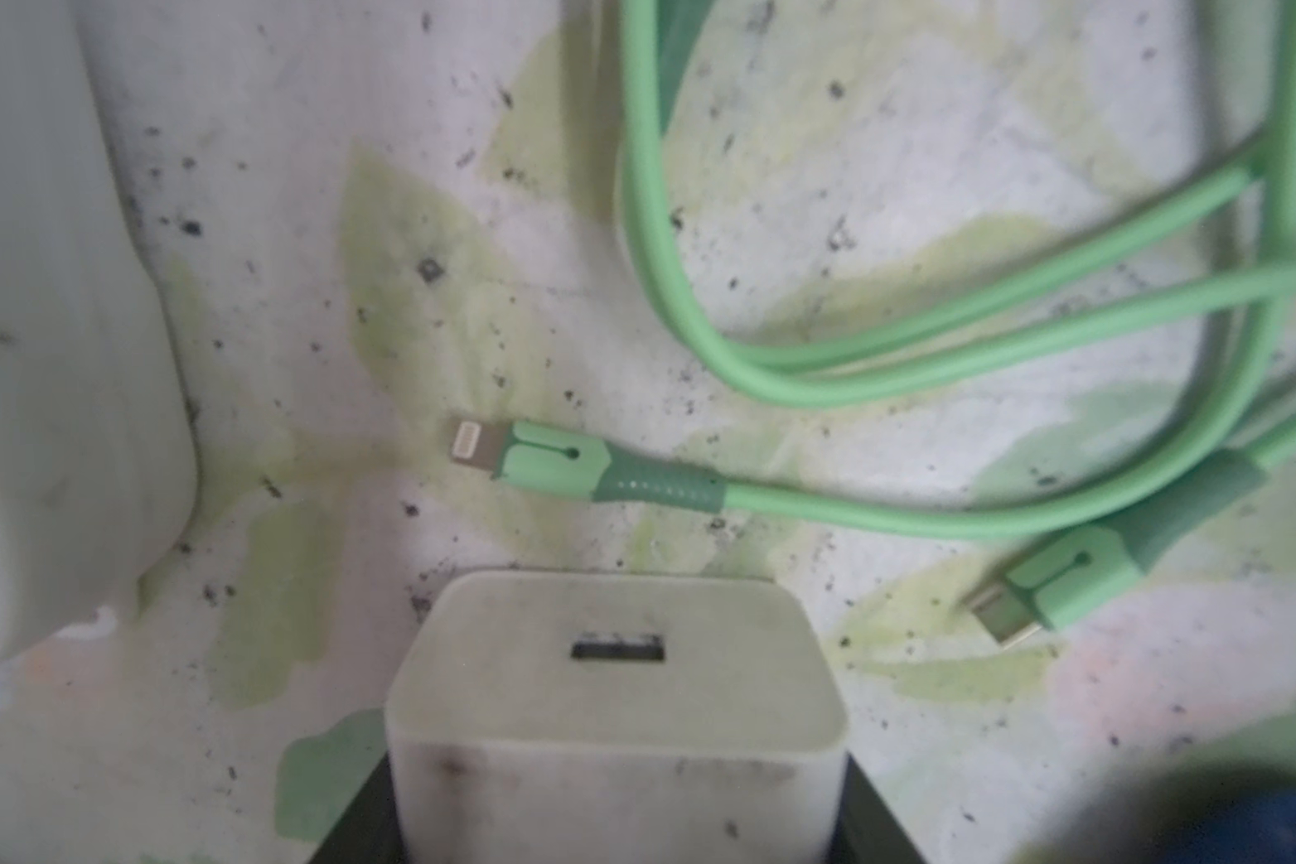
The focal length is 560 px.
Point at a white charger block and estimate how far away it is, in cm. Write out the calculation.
Location: (616, 720)
Edges: (389, 753), (845, 753)
Apparent size = 845 - 389 = 456 px
Real size ≈ 5.0 cm
Distance from the camera = focal length · real size / apparent size = 560 · 5.0 / 456 = 6.1 cm
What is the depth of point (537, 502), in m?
0.087
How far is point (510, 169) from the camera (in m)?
0.073
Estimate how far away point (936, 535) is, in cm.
8.0
